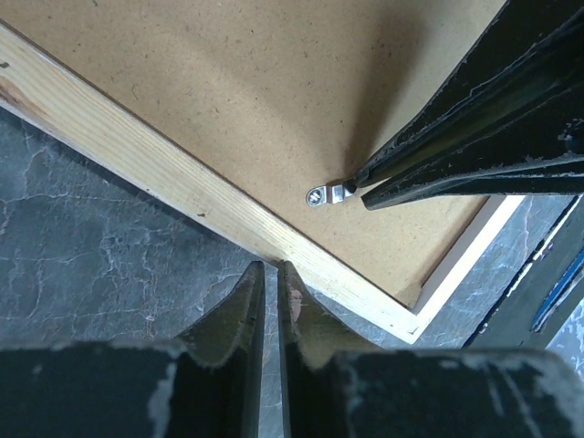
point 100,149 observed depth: 10.2 centimetres
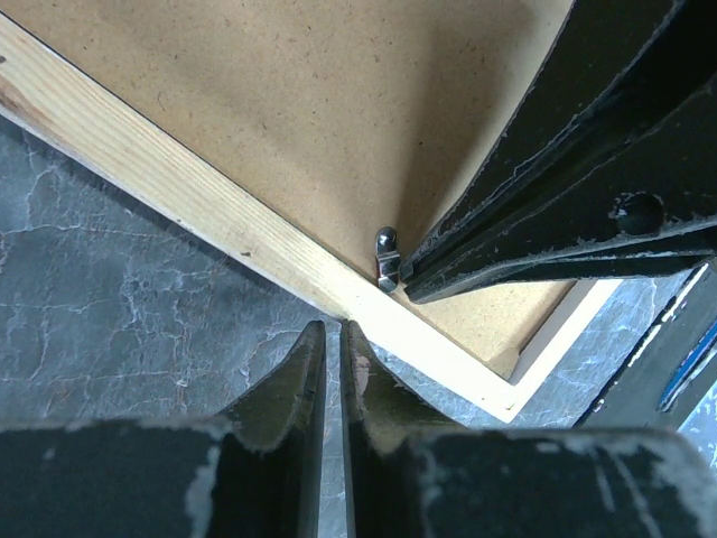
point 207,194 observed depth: 11.1 centimetres
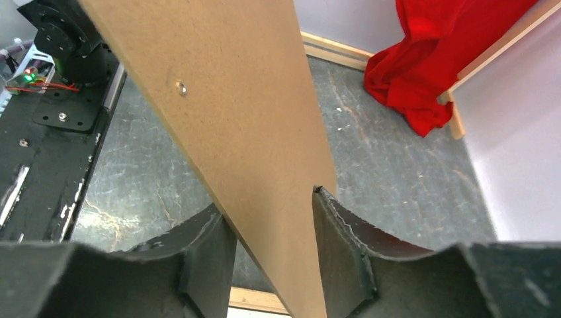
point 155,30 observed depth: 7.9 centimetres
